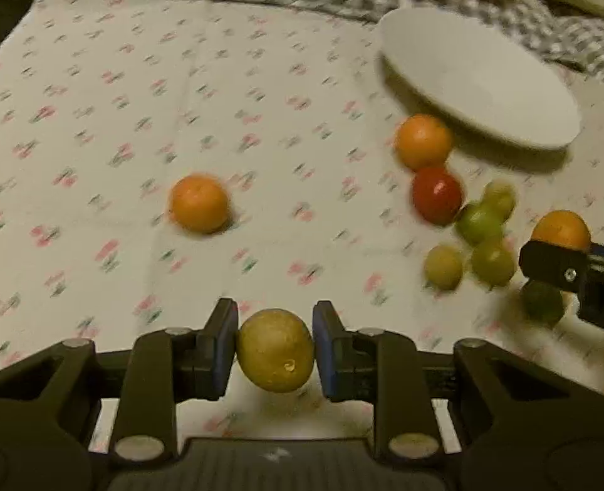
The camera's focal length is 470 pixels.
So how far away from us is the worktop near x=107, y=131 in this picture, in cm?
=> ~30.0 cm
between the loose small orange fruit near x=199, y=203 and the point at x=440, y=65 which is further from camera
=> The point at x=440, y=65
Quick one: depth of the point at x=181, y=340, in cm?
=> ~11.0 cm
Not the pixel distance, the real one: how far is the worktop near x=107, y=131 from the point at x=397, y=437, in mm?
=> ~297 mm
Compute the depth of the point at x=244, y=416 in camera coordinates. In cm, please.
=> ~21.2 cm
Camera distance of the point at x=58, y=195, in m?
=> ~0.261 m
